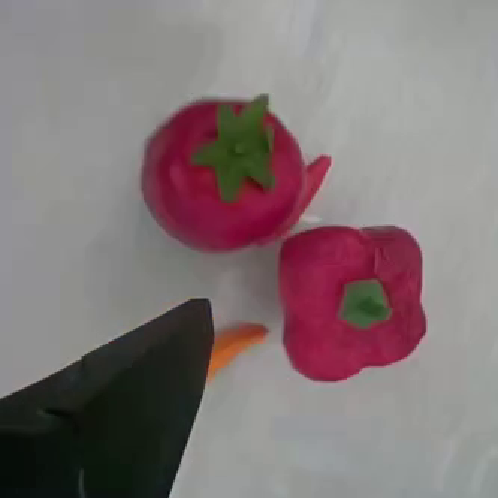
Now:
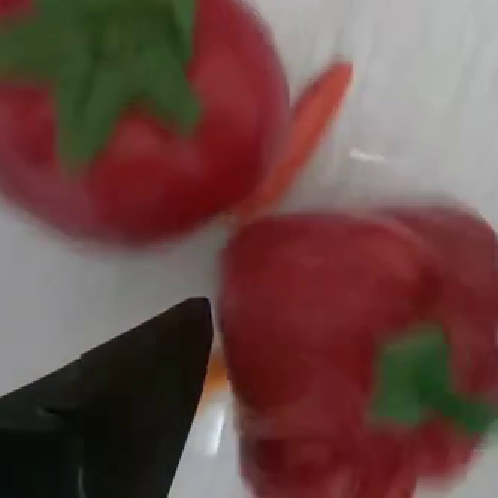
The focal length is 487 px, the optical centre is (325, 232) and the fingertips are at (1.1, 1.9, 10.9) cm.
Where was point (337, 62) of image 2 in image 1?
[322, 155]
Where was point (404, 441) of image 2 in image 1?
[357, 335]
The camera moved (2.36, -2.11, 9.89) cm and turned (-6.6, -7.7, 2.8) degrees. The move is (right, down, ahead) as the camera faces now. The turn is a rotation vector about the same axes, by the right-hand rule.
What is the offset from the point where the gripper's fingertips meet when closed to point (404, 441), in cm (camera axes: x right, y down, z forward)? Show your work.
Same point in image 1: (357, 335)
Lens distortion: small
Corrected for the turn = (357, 335) rotated by (6.6, 7.7, -2.8) degrees = (426, 276)
Shift in y = 276 − 441 = -165 px
Pixels from centre = 276 − 232 = 44 px
Depth = (focal length × move down − pixels from centre × move ahead) ÷ shift = (487 × (-2.11) − 44 × 9.89) ÷ (-165) = (-1027.57 − 435.16) ÷ (-165) = -1462.73 ÷ (-165) = 8.9 cm
Right of the camera = (x − centre x) × depth ÷ focal length = (404 − 325) × 8.9 ÷ 487 = 1.4 cm
Down from the camera = (y − centre y) × depth ÷ focal length = (441 − 232) × 8.9 ÷ 487 = 3.8 cm
Offset = (right, down, depth) − fingertips = (1.4, 3.8, 8.9) − (1.1, 1.9, 10.9) = (0.3, 1.9, -2.0) cm
Is that point where the fingertips would close? maybe
